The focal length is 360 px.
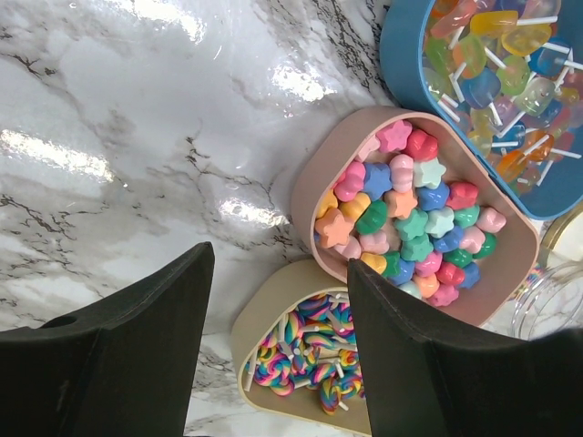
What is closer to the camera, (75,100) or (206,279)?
(206,279)

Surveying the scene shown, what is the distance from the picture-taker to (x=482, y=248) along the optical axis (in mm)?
275

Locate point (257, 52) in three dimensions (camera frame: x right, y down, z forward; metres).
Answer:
(-0.019, -0.087, 0.181)

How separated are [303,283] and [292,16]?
14.4cm

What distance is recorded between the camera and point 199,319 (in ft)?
0.418

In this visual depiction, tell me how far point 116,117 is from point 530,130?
25.8 cm

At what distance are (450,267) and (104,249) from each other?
23.6cm

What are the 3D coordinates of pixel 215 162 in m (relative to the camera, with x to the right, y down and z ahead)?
(-0.044, -0.033, 0.198)

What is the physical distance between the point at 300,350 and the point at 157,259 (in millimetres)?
112

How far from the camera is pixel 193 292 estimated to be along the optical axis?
12.1cm

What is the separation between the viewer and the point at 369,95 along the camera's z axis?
0.691 feet

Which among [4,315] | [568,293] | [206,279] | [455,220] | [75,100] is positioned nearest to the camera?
[206,279]

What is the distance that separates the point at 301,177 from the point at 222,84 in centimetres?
6.5

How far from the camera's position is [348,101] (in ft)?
0.682

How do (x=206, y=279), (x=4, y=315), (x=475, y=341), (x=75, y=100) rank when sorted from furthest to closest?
(x=4, y=315), (x=75, y=100), (x=206, y=279), (x=475, y=341)

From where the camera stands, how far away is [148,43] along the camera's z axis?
0.164 m

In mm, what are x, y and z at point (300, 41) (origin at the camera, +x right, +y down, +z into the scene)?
(3, -95, 185)

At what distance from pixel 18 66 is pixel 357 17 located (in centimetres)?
16.3

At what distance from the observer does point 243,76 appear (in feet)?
0.603

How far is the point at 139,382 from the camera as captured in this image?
0.256 feet

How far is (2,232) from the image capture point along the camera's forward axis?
6.98 inches

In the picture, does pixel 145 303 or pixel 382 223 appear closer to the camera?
pixel 145 303

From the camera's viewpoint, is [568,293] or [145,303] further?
[568,293]
